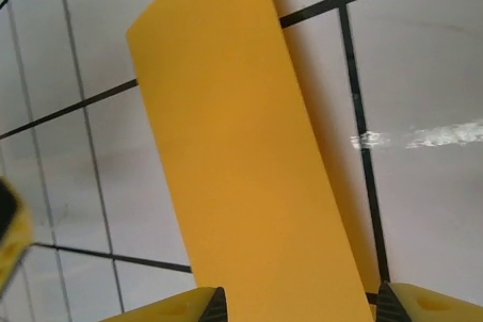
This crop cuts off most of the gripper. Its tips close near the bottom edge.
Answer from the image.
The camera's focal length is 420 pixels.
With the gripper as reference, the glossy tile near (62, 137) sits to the left.
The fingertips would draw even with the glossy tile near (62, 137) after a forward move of 7.9 in.
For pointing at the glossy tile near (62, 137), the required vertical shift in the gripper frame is down.
